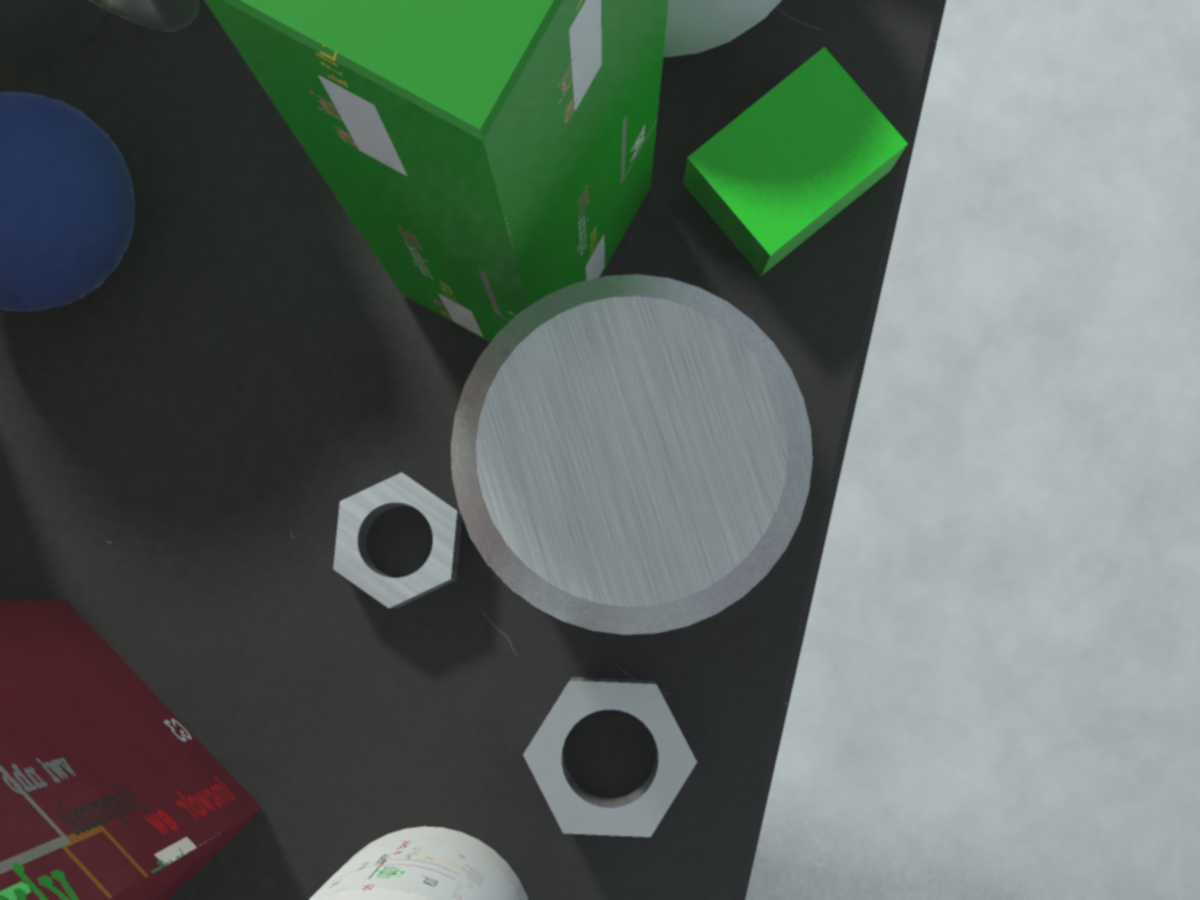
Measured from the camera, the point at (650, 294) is 24cm away.
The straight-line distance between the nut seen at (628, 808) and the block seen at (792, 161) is 14cm.
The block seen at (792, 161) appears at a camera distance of 35cm.
